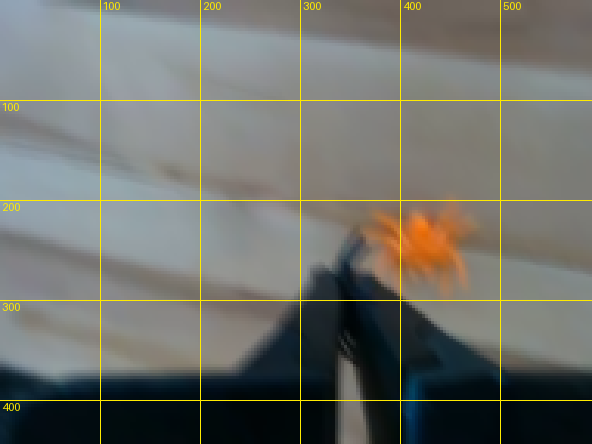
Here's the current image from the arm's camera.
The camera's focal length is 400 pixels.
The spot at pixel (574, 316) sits 12.5 cm from the camera.
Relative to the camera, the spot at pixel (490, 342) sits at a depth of 13.8 cm.
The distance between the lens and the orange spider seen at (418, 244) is 12.4 cm.
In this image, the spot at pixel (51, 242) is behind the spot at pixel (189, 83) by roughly 5.0 cm.
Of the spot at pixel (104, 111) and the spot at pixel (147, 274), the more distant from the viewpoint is the spot at pixel (147, 274).
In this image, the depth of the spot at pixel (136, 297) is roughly 17.4 cm.
